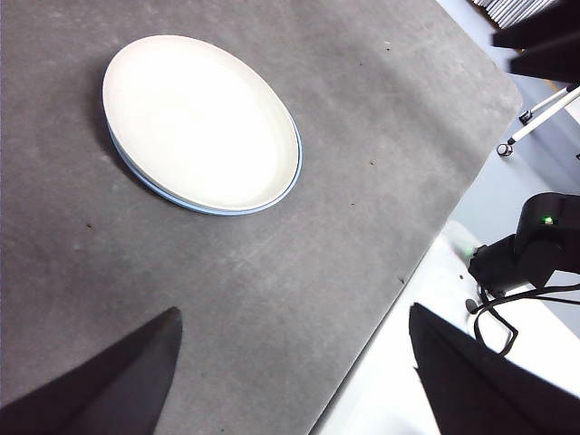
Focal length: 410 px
How much more must the gripper move forward for its fingers to be level with the white plate at (198, 122)? Use m. Use a full sentence.

The remaining forward travel before the fingers are even with the white plate at (198, 122) is 0.343 meters.

Determine whether the white plate at (198, 122) is positioned to the right of the gripper in the frame. Return a boolean.

false

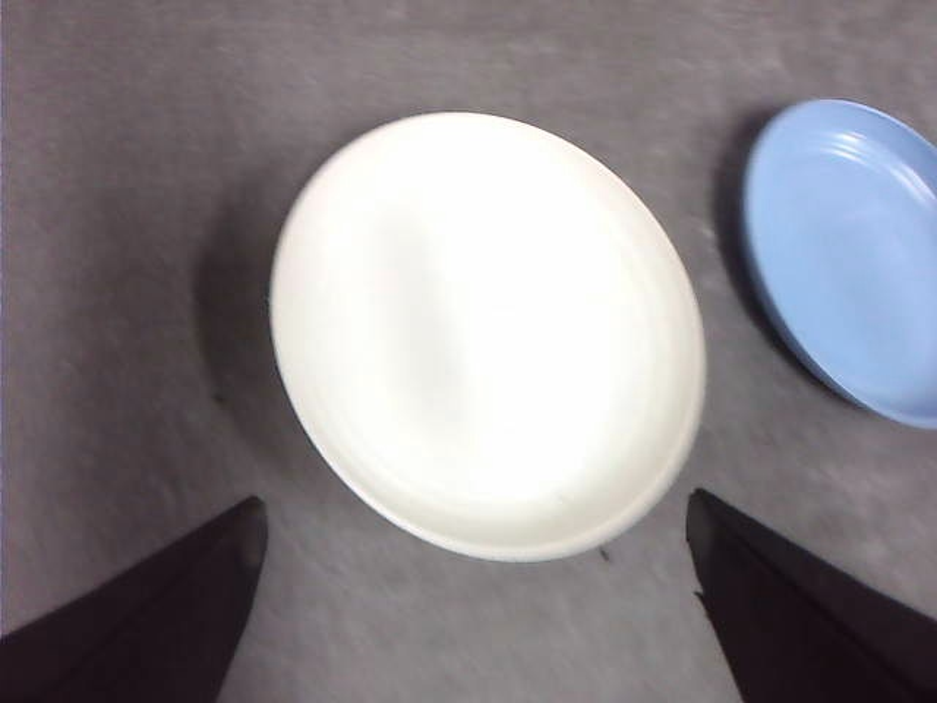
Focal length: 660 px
How much more must the gripper move forward for its fingers to be level with the white plate at (483, 330)? Use m. Use a full sentence.

The remaining forward travel before the fingers are even with the white plate at (483, 330) is 0.197 meters.

Determine whether the blue plate at (849, 249) is positioned to the right of the gripper in the frame. Return a boolean.

true

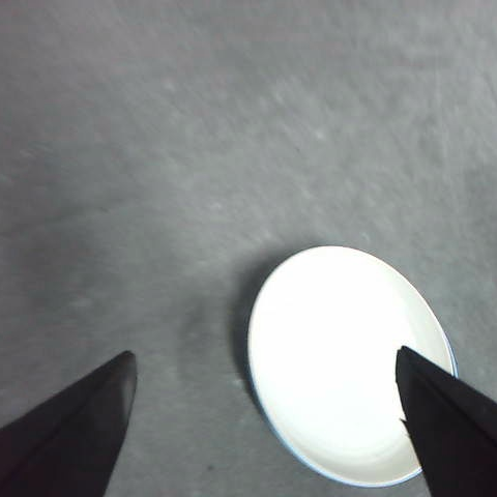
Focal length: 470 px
How much more must the gripper move forward for its fingers to be level with the white plate at (348, 362)? Use m. Use a full sentence.

The remaining forward travel before the fingers are even with the white plate at (348, 362) is 0.267 meters.

Determine whether the white plate at (348, 362) is positioned to the right of the gripper in the frame. Return a boolean.

true

